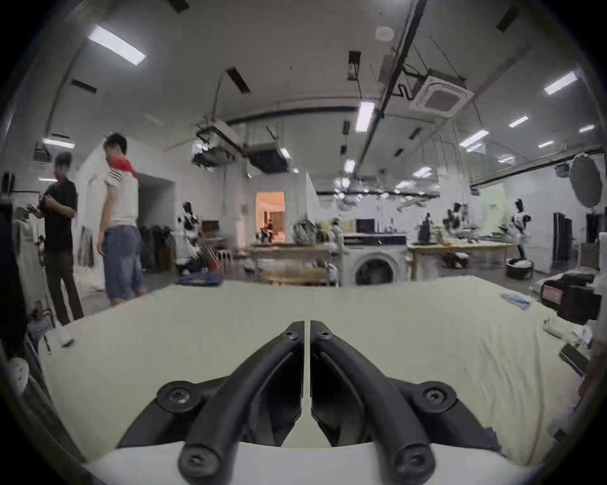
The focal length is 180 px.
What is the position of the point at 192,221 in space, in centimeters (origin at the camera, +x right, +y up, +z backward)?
(-236.7, 46.6, -336.3)

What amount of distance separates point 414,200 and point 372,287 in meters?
8.737

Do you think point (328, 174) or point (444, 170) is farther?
point (328, 174)

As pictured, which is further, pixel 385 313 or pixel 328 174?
pixel 328 174

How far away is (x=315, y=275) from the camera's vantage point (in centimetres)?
182.4

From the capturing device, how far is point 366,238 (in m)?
1.475

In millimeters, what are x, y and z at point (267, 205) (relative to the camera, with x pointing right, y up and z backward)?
(-1364, 1437, -6686)

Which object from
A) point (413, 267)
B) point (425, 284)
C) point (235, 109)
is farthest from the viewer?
point (235, 109)

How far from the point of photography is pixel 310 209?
7.269 meters

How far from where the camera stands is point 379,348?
0.422 m

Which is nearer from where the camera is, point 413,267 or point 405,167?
point 413,267

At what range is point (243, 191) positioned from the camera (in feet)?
20.962

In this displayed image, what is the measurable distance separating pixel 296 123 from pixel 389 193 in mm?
5338

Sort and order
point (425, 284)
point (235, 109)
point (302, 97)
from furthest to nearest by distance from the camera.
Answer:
1. point (235, 109)
2. point (302, 97)
3. point (425, 284)

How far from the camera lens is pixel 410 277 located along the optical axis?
4.992 feet

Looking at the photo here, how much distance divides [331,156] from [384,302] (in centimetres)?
872.3

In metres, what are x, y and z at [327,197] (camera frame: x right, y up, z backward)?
(1.112, 2.175, -8.372)

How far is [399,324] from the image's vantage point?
1.745ft

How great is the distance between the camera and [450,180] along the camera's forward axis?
16.209 ft

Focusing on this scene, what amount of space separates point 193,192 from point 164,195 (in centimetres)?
96.3

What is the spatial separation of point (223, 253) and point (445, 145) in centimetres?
855.7

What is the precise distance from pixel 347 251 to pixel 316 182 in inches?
295.88

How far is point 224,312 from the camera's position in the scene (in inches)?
25.50
